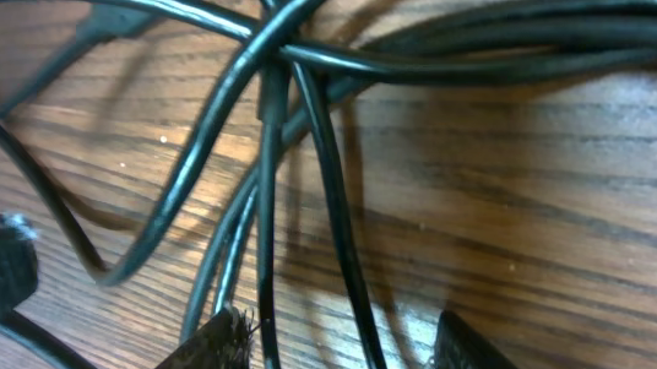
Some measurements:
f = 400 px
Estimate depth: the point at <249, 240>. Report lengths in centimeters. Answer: 11.4 centimeters
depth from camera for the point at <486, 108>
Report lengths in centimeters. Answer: 8.4 centimeters
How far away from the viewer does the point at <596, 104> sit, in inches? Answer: 3.0 inches
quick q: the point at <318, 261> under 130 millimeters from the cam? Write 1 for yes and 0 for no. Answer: 1
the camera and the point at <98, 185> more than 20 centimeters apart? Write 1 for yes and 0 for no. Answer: 0
